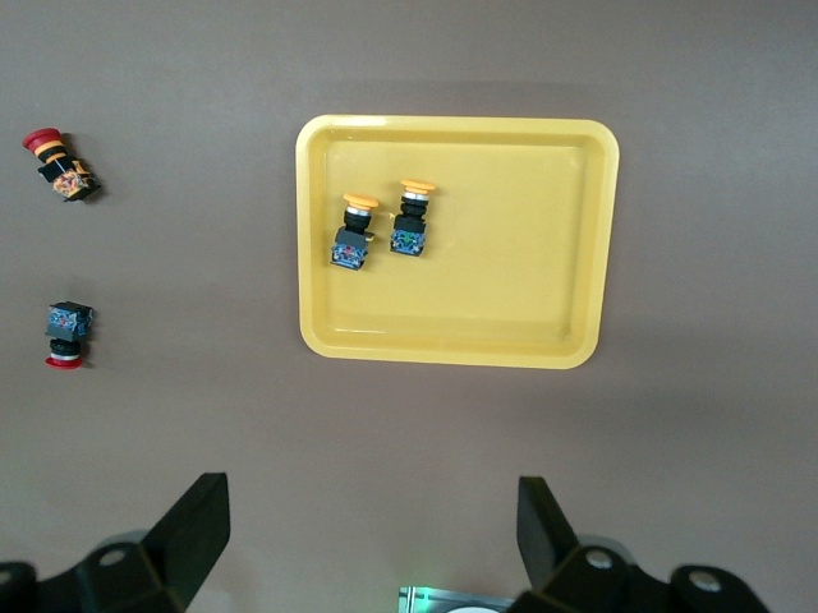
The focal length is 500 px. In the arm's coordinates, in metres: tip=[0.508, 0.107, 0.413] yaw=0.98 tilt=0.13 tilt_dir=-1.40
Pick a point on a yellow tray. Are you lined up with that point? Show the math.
Yellow tray: pixel (504, 286)
Going straight down, the gripper lands at: (432, 286)
Offset right in the picture ≈ 0.082 m
Offset up in the picture ≈ 0.001 m
Picture right, in the arm's axes = (cos(yaw), sin(yaw)) = (cos(0.98), sin(0.98)) = (0.557, 0.830)
Picture up, in the arm's axes = (-sin(yaw), cos(yaw)) = (-0.830, 0.557)
Move = offset right × picture right + offset up × picture up = 0.082 × (0.557, 0.830) + 0.001 × (-0.830, 0.557) = (0.045, 0.069) m
Goal = tip + move = (0.508, 0.107) + (0.045, 0.069) = (0.553, 0.176) m
Length of the move = √(0.045² + 0.069²) = 0.082 m
Lined up (within 0.02 m)? 0.082 ≥ 0.02, so no
